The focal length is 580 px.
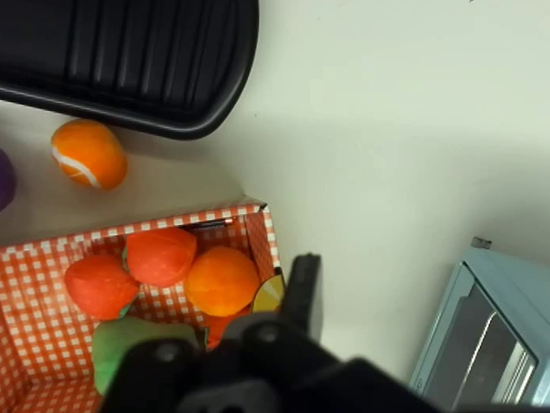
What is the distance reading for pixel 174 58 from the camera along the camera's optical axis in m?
0.463

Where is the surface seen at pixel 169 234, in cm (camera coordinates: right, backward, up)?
(-8.0, -46.6, -2.2)

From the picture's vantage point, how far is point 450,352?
0.481 metres

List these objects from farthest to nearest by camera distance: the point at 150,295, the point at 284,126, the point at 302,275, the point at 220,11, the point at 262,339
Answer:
the point at 150,295
the point at 284,126
the point at 220,11
the point at 302,275
the point at 262,339

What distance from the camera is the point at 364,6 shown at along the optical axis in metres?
0.453

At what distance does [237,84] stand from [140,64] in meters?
0.079

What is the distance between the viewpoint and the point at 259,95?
1.560ft

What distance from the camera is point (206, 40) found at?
1.505 ft

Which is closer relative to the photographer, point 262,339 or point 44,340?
point 262,339

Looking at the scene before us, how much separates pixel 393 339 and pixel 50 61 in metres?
0.377

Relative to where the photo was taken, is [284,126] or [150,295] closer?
[284,126]

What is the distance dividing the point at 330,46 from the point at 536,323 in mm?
262

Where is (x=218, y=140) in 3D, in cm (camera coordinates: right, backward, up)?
(-4.5, -48.7, 5.4)

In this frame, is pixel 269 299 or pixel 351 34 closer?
pixel 269 299

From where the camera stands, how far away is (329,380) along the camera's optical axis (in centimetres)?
9.4

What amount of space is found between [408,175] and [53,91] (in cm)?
28.7

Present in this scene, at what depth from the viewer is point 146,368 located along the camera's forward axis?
108 mm

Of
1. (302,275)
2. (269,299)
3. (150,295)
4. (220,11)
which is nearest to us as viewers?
(302,275)

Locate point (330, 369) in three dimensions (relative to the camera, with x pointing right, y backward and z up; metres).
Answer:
(0.009, -0.097, -0.027)

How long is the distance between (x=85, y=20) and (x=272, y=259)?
22.6 cm

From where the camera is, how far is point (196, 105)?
18.64 inches

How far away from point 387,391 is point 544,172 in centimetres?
47.0

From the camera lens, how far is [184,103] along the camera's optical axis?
47.4 cm
